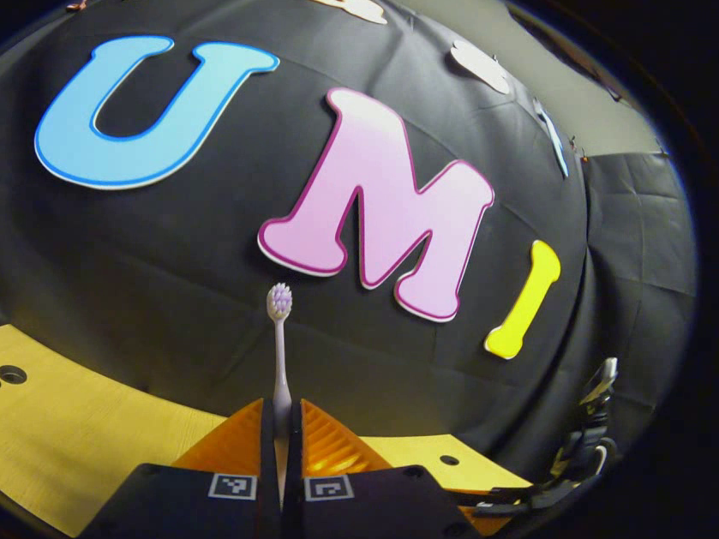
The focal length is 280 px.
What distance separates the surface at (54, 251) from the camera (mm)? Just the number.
187
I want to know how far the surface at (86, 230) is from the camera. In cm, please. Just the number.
20.8
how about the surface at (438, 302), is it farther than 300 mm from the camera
Yep
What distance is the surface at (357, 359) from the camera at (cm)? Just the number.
39.8
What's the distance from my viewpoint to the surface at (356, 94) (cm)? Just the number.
33.4
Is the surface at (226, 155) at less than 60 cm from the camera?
Yep
